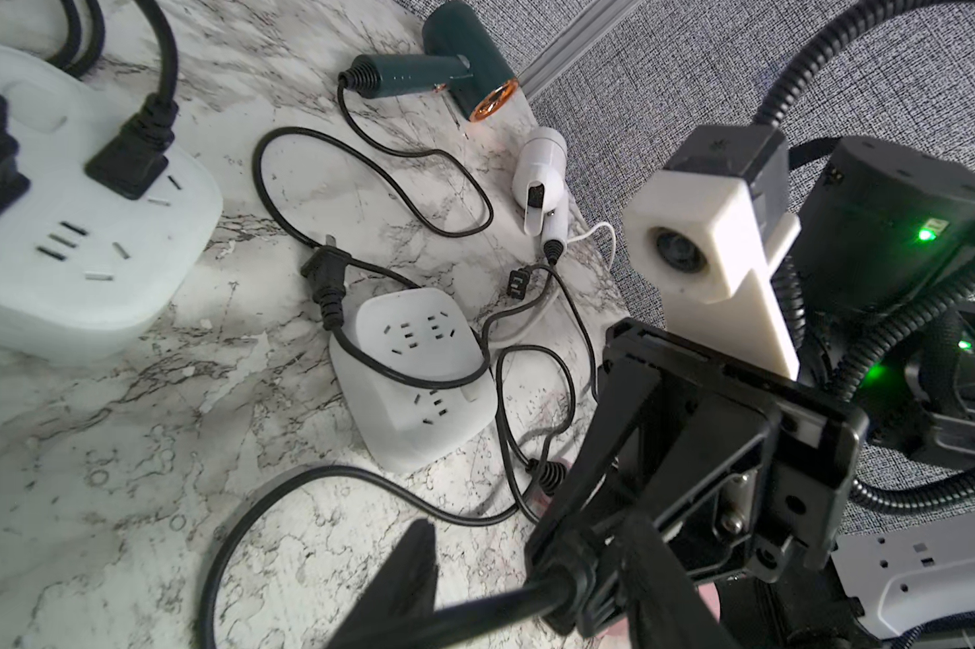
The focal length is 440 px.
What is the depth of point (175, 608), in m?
0.157
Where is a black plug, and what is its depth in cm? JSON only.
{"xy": [321, 271], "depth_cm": 24.8}
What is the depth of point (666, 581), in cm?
7.1
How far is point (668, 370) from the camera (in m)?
0.157
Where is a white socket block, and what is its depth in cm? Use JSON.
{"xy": [57, 285], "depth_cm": 14.6}
